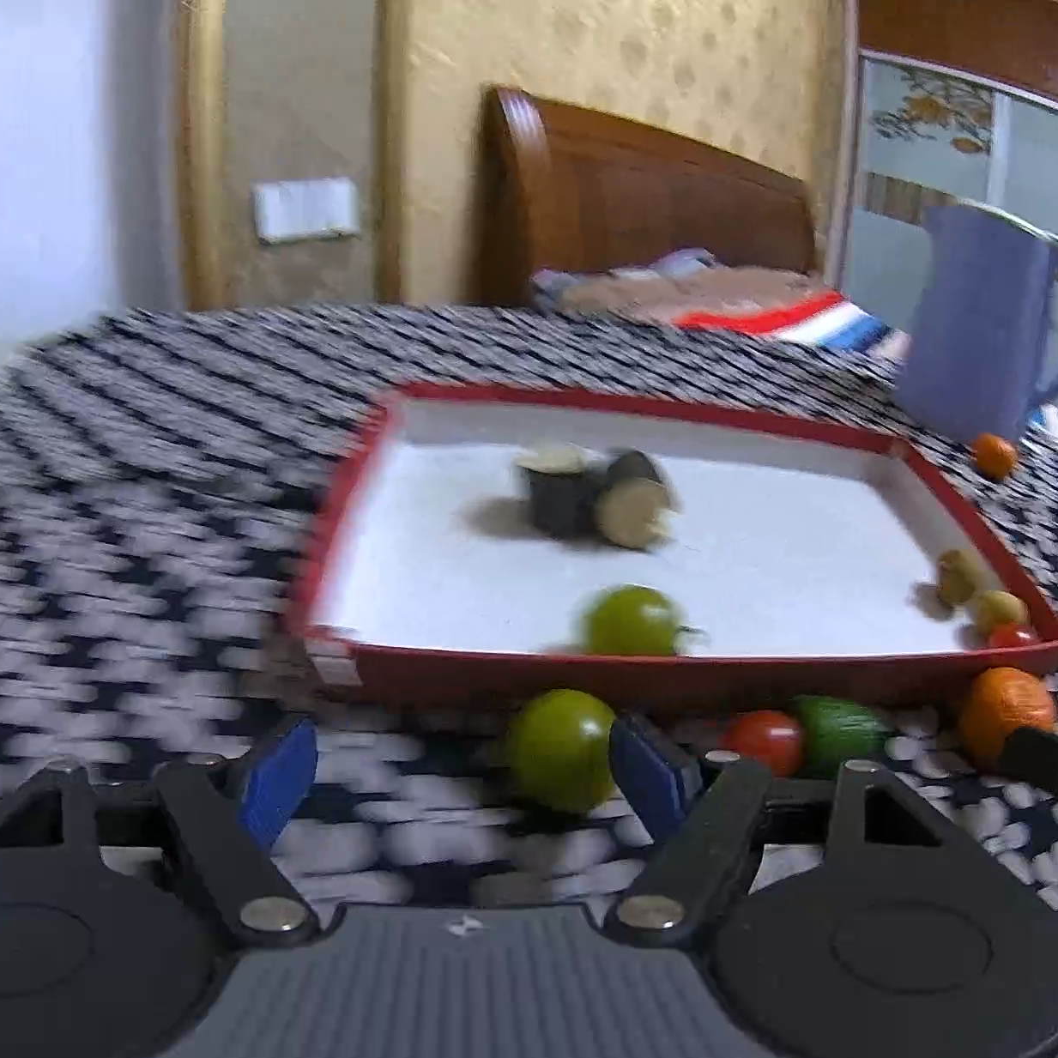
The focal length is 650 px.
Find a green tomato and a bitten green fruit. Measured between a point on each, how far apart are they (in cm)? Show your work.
Green tomato: pixel (631, 621), depth ≈ 20.2 cm
Bitten green fruit: pixel (843, 734), depth ≈ 17.1 cm
Offset in the image plane ≈ 7.3 cm
Depth offset = 20.2 - 17.1 = 3.1 cm
Total distance = √(offset in the image plane² + depth offset²) = √(7.3² + 3.1²) = 7.9 cm
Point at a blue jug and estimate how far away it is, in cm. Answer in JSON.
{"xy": [984, 317], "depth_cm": 40.9}
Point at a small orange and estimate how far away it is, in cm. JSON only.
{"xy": [995, 454], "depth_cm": 39.3}
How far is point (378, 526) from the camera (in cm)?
28.2
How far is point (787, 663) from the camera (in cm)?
18.1
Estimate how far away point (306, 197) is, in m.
0.890
